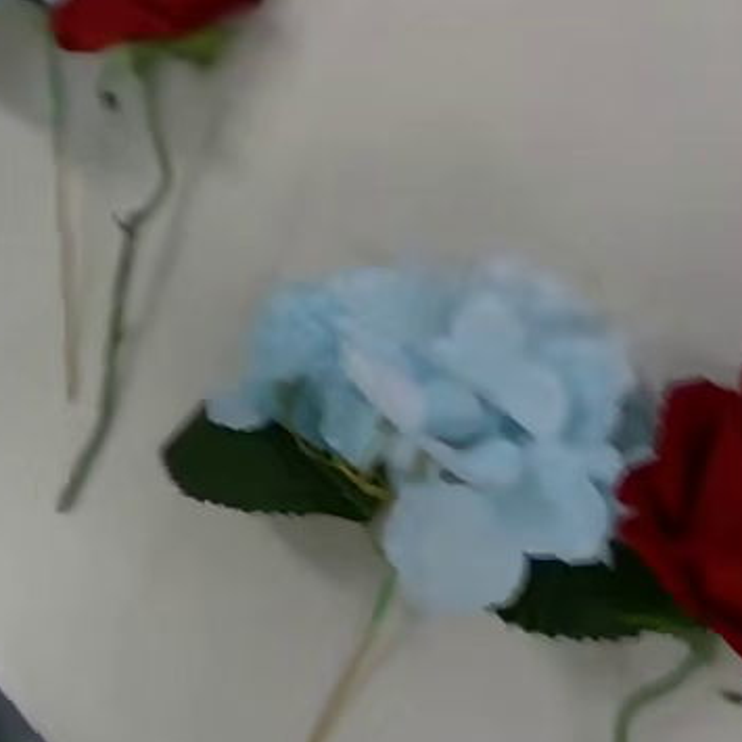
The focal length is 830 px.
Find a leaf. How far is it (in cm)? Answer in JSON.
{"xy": [268, 471], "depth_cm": 29.8}
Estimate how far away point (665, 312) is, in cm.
27.5
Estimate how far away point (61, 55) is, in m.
0.425
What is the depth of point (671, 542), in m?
0.216
